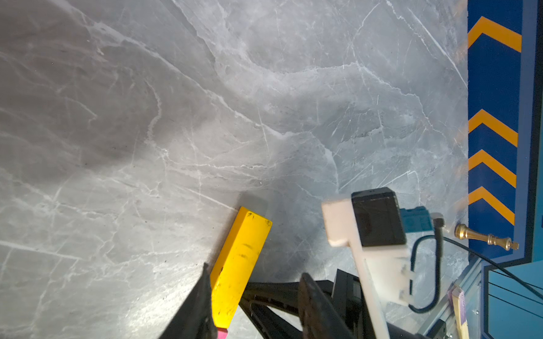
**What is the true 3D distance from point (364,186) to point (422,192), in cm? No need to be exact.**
Best guess: 16 centimetres.

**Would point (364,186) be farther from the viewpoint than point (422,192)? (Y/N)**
N

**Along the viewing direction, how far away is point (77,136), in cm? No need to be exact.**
I'd estimate 12 centimetres.

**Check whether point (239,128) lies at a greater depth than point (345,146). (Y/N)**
N

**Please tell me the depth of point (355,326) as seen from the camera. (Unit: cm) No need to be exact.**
It's roughly 15 centimetres from the lens.

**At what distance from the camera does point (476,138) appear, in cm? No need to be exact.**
The depth is 49 centimetres.

